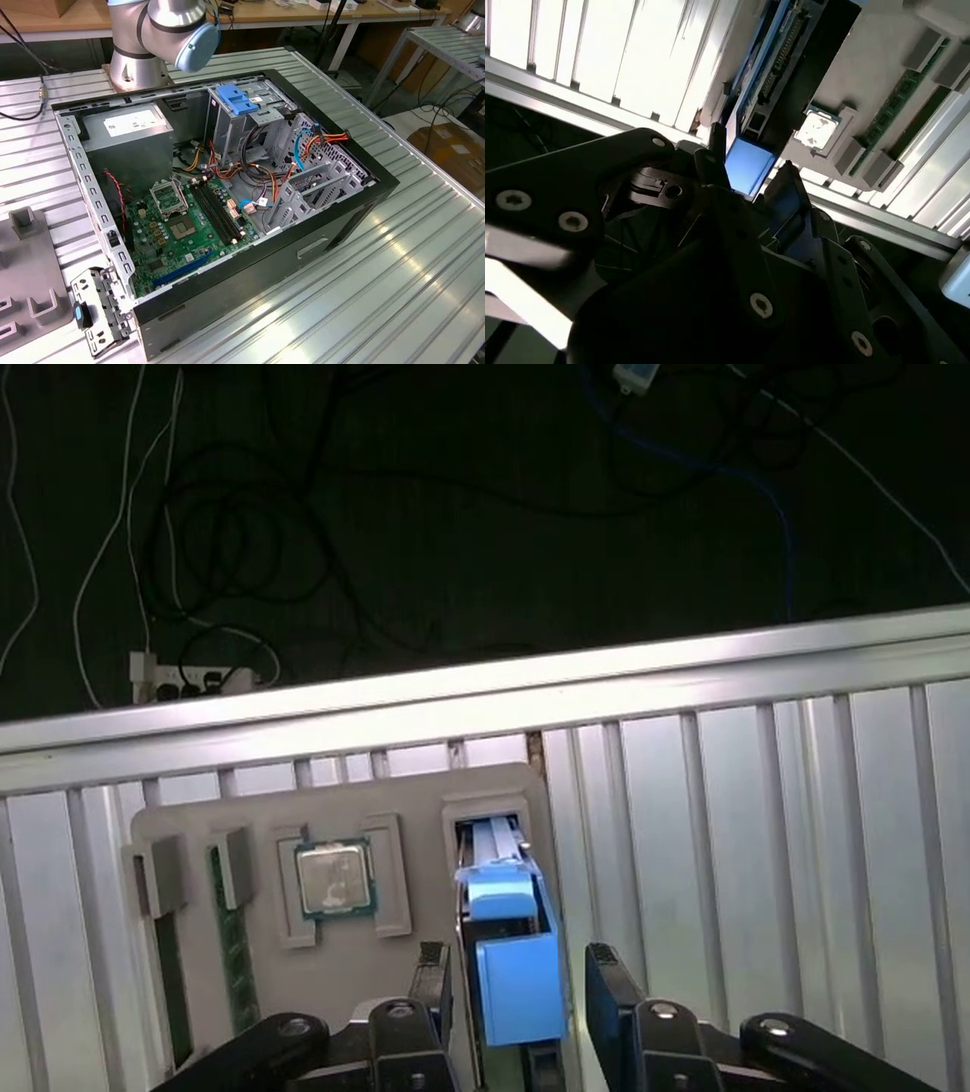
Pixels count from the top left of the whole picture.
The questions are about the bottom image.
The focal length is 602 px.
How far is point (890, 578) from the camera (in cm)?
113.7
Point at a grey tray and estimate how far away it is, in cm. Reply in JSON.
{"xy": [410, 797], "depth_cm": 29.9}
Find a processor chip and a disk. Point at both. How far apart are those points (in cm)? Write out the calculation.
Processor chip: pixel (331, 876), depth ≈ 28.7 cm
Disk: pixel (506, 963), depth ≈ 14.9 cm
Difference across the image ≈ 8.0 cm
Depth difference = 28.7 − 14.9 = 13.8 cm
Straight-line distance = √(difference across the image² + depth difference²) = √(8.0² + 13.8²) = 16.0 cm
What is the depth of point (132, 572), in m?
1.138
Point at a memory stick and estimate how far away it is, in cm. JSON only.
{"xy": [232, 942], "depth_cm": 28.4}
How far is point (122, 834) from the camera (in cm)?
30.7
